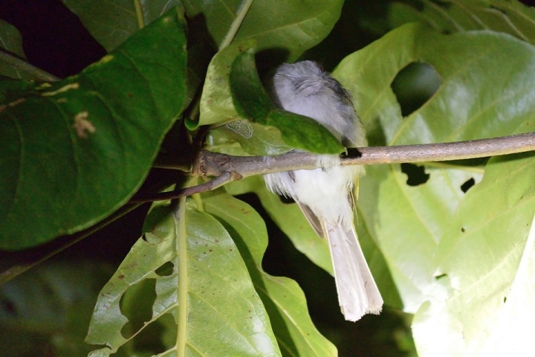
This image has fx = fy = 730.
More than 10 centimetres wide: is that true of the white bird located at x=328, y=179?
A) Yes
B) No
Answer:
B)
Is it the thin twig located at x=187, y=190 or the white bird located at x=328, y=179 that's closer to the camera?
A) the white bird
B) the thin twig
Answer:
B)
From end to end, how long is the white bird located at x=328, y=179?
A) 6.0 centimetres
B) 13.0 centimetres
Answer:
B)
